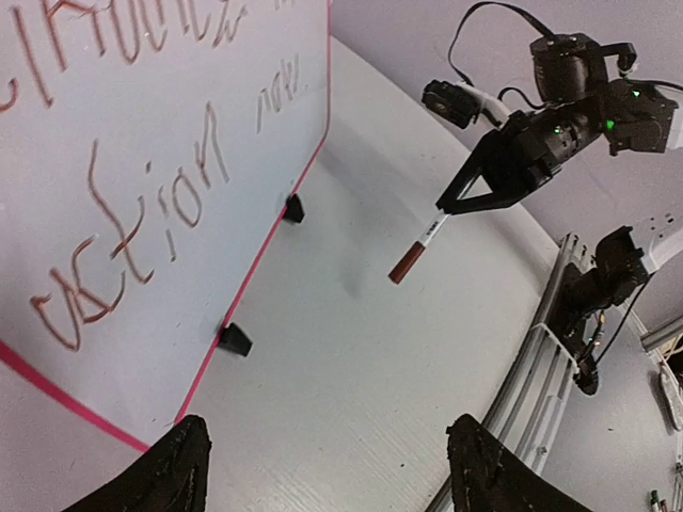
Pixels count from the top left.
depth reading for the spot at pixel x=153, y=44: 12.5cm
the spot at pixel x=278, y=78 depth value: 26.4cm
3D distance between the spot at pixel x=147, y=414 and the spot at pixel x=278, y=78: 25.3cm
